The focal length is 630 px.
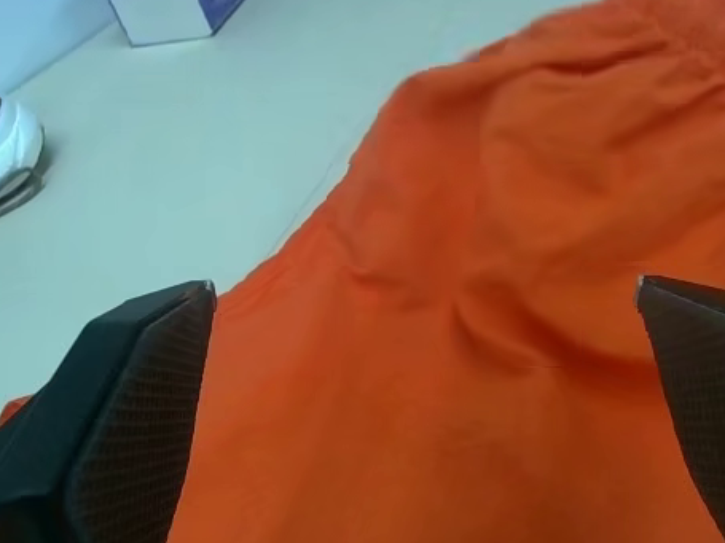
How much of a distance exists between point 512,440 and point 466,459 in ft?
0.050

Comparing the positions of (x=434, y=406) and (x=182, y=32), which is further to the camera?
(x=182, y=32)

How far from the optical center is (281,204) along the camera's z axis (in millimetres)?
363

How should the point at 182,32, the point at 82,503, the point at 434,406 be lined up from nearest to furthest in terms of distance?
1. the point at 82,503
2. the point at 434,406
3. the point at 182,32

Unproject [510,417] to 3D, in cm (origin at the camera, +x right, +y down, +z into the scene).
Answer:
(4.5, 4.4, 19.1)

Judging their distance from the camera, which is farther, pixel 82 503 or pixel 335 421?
pixel 335 421

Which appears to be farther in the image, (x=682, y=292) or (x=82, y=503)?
(x=682, y=292)

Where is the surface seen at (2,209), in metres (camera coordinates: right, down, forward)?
(-0.247, -0.043, 0.433)

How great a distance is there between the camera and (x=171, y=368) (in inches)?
3.32

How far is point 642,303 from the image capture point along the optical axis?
4.07 inches

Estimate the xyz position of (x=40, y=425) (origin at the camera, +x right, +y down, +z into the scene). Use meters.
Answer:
(-0.032, 0.015, 0.064)

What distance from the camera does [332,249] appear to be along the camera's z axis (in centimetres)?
25.9

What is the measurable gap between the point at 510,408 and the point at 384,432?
0.040 meters

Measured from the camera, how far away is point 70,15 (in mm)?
644

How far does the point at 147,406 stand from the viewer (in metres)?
0.075

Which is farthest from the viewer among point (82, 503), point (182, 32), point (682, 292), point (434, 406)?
point (182, 32)

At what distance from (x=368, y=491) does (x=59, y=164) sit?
0.387m

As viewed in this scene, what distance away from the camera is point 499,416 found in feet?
0.629

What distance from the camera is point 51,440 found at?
0.204ft

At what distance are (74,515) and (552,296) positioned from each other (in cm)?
15.9

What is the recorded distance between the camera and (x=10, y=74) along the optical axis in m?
0.597

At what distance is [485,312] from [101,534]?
0.512 ft

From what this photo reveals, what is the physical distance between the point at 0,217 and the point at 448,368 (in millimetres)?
363
